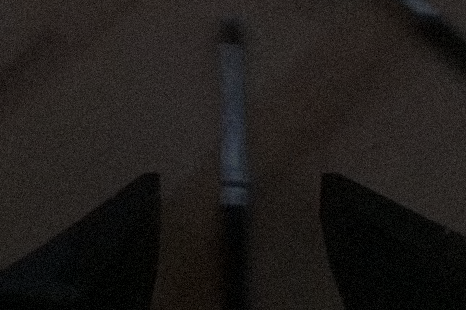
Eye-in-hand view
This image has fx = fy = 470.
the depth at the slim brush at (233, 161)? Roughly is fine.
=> 12 cm
